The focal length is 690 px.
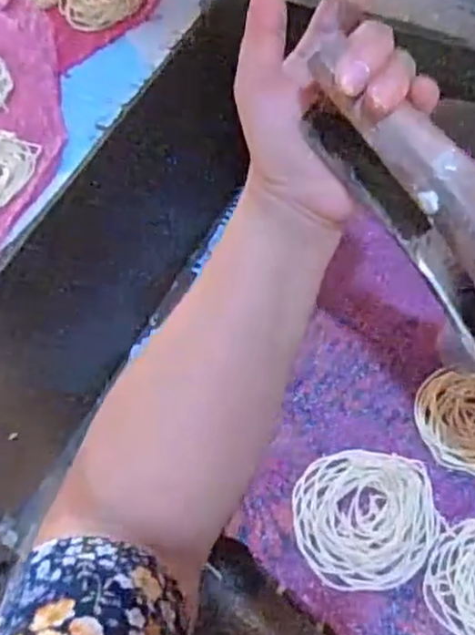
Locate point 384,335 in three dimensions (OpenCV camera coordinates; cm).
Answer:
(9.9, 1.2, 46.0)

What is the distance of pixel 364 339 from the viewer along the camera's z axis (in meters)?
0.462

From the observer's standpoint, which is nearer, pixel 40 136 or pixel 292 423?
pixel 292 423

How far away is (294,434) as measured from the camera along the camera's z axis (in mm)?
437

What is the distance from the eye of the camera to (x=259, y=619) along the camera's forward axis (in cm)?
59.1

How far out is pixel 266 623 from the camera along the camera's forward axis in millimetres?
589

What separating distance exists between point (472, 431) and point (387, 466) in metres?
0.058

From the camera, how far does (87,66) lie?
565 millimetres

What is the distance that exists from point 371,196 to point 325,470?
6.97 inches

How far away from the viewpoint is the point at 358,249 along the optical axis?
1.557 ft

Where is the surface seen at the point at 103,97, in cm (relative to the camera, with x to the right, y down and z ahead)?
(-10.6, -17.6, 55.1)

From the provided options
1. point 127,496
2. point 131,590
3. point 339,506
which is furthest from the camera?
point 339,506

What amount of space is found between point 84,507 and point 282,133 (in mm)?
198

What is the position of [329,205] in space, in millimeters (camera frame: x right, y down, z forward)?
(48, -58, 353)

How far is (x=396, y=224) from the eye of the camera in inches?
12.88

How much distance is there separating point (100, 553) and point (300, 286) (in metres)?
0.156

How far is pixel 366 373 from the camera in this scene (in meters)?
0.451

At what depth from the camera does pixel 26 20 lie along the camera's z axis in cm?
58.8

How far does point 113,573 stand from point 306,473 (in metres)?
0.161

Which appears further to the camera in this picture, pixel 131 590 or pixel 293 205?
pixel 293 205

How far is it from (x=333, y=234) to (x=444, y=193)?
8.1 cm

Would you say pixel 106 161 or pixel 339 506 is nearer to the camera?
pixel 339 506

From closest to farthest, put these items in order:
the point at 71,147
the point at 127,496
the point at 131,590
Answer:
the point at 131,590 < the point at 127,496 < the point at 71,147
